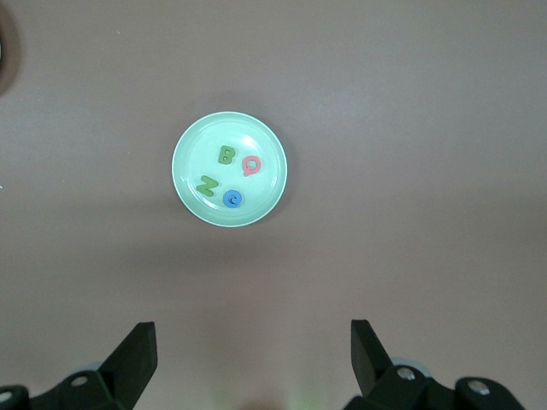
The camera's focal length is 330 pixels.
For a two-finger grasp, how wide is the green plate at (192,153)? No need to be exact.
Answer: about 20 centimeters
